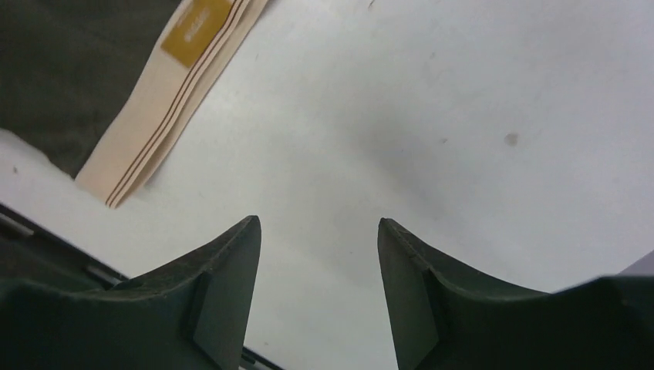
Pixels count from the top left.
Question: If I pad the canvas so the grey cloth @ <75, 42> ends up centred, which side needs no padding, right or left?
(A) left (B) right
Answer: B

Question: Dragging the grey cloth @ <75, 42> to the left in the image: away from the centre or toward the centre?
(A) toward the centre (B) away from the centre
Answer: B

